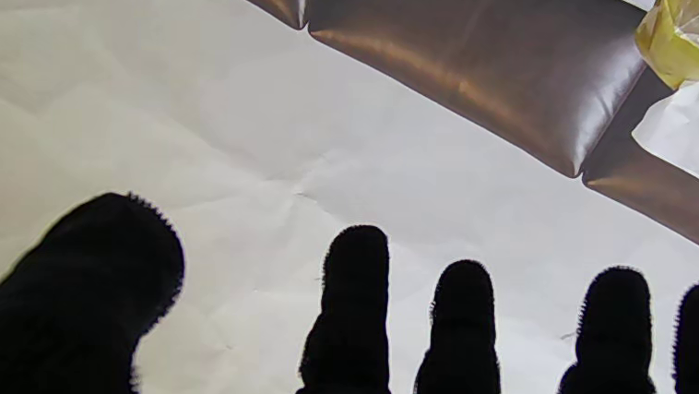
Kindly provide the distance between the point at 497,143 and the point at 375,65. Report lengths in centimeters. No need to be exact.
=> Somewhere around 18 centimeters.
Straight-line distance, the point at 428,206 to the point at 116,147? Report lengths in centimeters. No need to be exact.
=> 45 centimeters or so.
Please tell me whether the point at 116,147 or the point at 511,70 is farther from the camera.
=> I think the point at 116,147.
What's the camera depth reading for the point at 211,321? Report lengths in centimeters. No need to be exact.
=> Roughly 77 centimeters from the viewpoint.
Between the point at 211,321 and the point at 511,70, what's the distance? Report lengths in centimeters. No need to be exact.
=> Looks like 55 centimeters.
